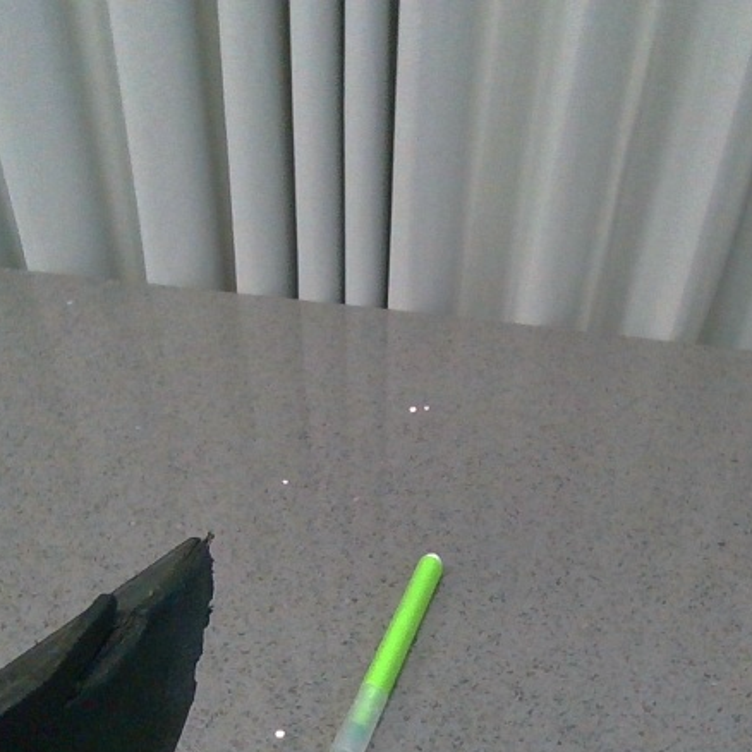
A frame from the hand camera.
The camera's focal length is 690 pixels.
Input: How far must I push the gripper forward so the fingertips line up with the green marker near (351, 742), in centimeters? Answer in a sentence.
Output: The axial distance from the jaws to the green marker near (351, 742) is 12.1 centimeters.
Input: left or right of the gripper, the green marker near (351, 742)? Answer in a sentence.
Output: Relative to my fingers, the green marker near (351, 742) is on my left.
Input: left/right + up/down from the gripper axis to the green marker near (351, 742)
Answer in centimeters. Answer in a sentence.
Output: Move the gripper 4.4 centimeters to the left and 21.6 centimeters down.
